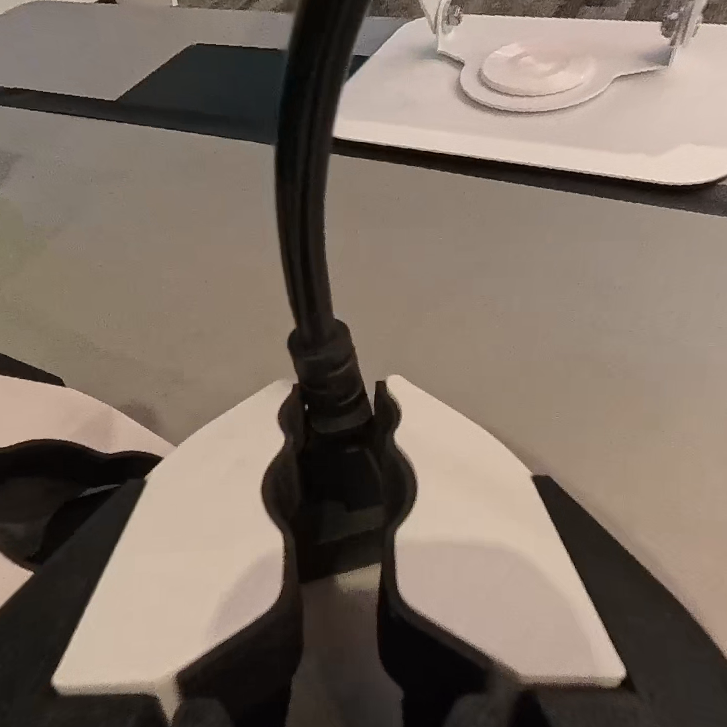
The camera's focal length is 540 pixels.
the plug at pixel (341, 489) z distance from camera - 143 mm
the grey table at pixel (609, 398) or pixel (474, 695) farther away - the grey table at pixel (609, 398)
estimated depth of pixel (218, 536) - 81 mm
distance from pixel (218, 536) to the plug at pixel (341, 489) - 65 mm
